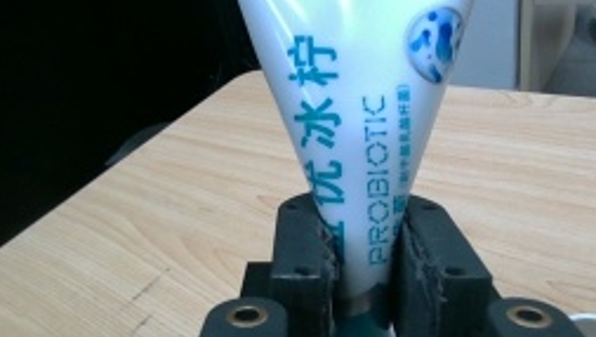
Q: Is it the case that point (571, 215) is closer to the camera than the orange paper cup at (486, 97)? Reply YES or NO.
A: I don't see an orange paper cup.
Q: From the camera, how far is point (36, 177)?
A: Close to 55.5 inches.
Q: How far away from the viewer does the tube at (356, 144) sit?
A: The camera is 3.2 inches from the tube at (356, 144).
